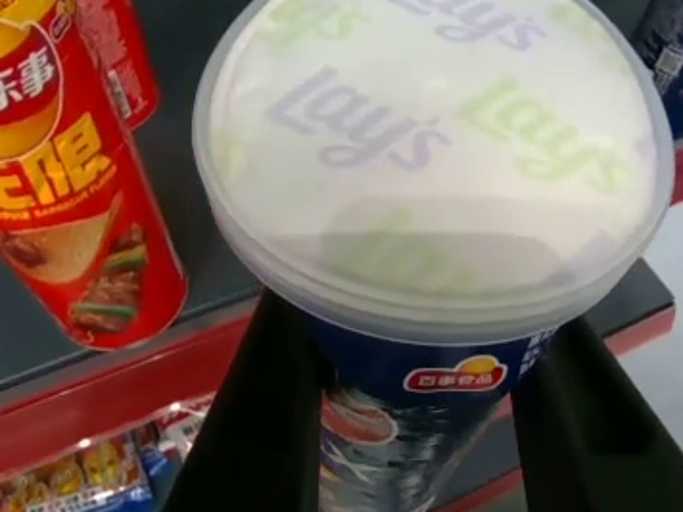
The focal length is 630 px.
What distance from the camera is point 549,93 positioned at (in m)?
0.080

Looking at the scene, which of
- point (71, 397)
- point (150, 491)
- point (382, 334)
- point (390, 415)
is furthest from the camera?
point (150, 491)

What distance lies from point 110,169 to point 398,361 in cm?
17.0

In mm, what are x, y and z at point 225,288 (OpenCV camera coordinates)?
(-58, 17, 321)

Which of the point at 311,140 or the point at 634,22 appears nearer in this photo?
the point at 311,140

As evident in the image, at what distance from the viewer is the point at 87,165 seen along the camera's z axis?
0.208 metres

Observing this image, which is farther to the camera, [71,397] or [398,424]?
[71,397]

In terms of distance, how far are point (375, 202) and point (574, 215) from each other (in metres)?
0.023

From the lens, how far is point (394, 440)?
0.101 m

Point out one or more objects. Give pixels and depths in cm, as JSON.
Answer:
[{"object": "blue can", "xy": [434, 142], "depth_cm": 7.6}]

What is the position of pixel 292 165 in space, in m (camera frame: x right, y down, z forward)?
(-0.006, -0.010, 0.075)

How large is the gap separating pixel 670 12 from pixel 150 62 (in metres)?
0.309

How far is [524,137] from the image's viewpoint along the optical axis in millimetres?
76

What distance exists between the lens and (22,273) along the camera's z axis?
0.804 feet

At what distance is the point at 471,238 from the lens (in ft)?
0.232

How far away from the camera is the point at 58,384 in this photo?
11.54 inches

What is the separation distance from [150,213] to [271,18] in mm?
185

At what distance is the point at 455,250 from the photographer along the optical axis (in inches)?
2.76
